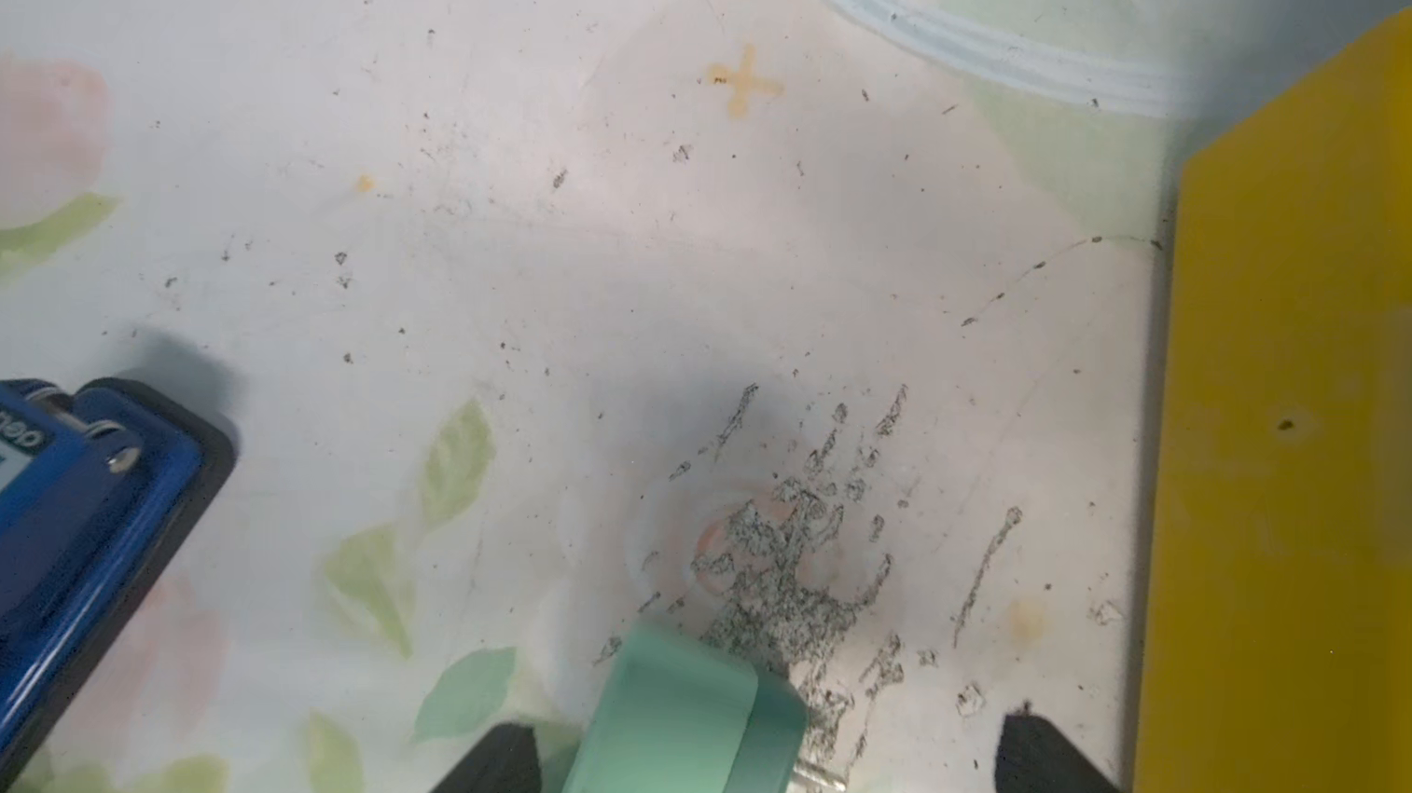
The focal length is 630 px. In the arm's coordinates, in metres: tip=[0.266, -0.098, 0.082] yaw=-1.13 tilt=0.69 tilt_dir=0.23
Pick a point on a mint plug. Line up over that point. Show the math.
Mint plug: pixel (676, 751)
Where the gripper would land: (721, 633)
Gap right in the picture ≈ -0.012 m
Gap up in the picture ≈ -0.019 m
Picture right, in the arm's axes = (cos(yaw), sin(yaw)) = (cos(-1.13), sin(-1.13)) = (0.427, -0.904)
Picture up, in the arm's axes = (-sin(yaw), cos(yaw)) = (0.904, 0.427)
Move = gap right × picture right + gap up × picture up = -0.012 × (0.427, -0.904) + (-0.019) × (0.904, 0.427) = (-0.022, 0.003) m
Goal = tip + move = (0.266, -0.098) + (-0.022, 0.003) = (0.244, -0.095) m
Length of the move = √((-0.022)² + 0.003²) = 0.022 m
Lined up already (within 0.02 m)? 0.022 ≥ 0.02, so no
